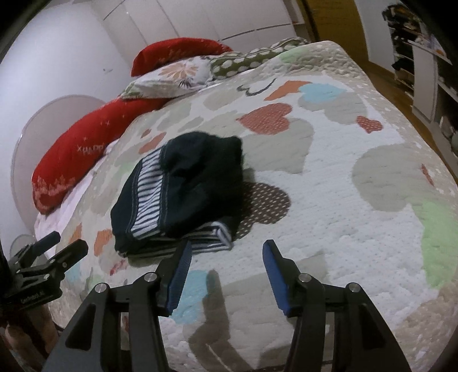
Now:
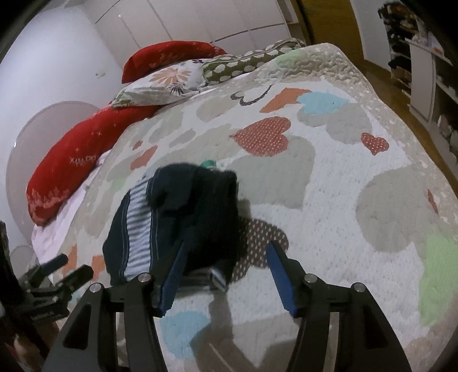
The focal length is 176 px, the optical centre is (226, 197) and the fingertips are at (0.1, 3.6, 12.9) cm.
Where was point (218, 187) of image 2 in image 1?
[226, 149]
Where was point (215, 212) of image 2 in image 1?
[223, 169]
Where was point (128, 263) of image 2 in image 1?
[136, 220]
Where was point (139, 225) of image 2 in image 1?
[150, 187]
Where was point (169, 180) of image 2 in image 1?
[180, 145]
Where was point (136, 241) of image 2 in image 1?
[145, 201]
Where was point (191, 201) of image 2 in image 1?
[201, 162]
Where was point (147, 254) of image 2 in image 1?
[156, 210]
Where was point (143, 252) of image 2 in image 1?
[153, 208]
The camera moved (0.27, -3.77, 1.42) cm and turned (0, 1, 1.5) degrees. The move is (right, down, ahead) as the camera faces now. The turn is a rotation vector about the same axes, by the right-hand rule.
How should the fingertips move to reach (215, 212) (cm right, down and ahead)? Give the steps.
Same point in image 1: (223, 169)
Lens distortion: small
With the camera's turn undone = (223, 169) rotated by (0, -1, -1.5) degrees = (219, 169)
Shift in y = 169 - 212 = -43 px
Pixels from centre = 169 - 197 = -28 px
Depth = (focal length × move down - pixels from centre × move ahead) / shift = (176 × (-3.77) - (-28) × 1.42) / (-43) = (-663.52 - (-39.76)) / (-43) = -623.76 / (-43) = 14.5 cm
Right of the camera = (x - centre x) × depth / focal length = (215 - 226) × 14.5 / 176 = -0.9 cm
Down from the camera = (y - centre y) × depth / focal length = (212 - 197) × 14.5 / 176 = 1.2 cm
Offset = (right, down, depth) - fingertips = (-0.9, 1.2, 14.5) - (0.1, 3.6, 12.9) = (-1.0, -2.4, 1.6) cm
Between the fingers? no
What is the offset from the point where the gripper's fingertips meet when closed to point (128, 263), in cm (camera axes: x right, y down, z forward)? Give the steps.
Same point in image 1: (136, 220)
Lens distortion: too large to triangulate
Depth by eye ≈ 14.4 cm
Right of the camera ≈ -9.5 cm
Down from the camera ≈ 6.4 cm
Offset = (right, down, depth) - fingertips = (-9.5, 6.4, 14.4) - (0.1, 3.6, 12.9) = (-9.6, 2.8, 1.5) cm
Between the fingers? no
